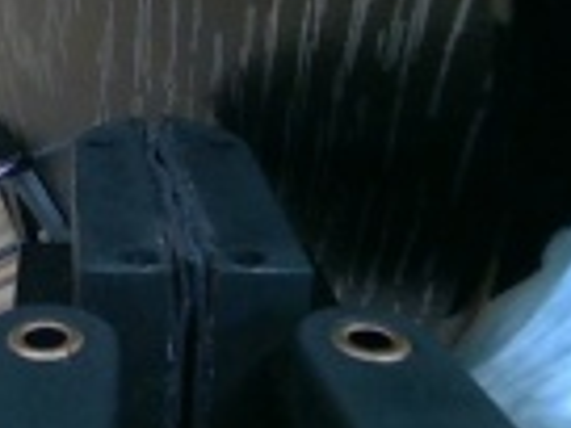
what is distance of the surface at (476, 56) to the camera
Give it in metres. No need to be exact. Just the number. 0.08
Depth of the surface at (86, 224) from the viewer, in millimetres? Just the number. 86
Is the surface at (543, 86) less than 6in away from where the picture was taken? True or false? True
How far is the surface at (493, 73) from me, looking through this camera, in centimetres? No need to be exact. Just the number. 8
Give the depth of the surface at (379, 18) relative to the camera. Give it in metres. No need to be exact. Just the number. 0.08
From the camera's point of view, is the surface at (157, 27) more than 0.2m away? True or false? False
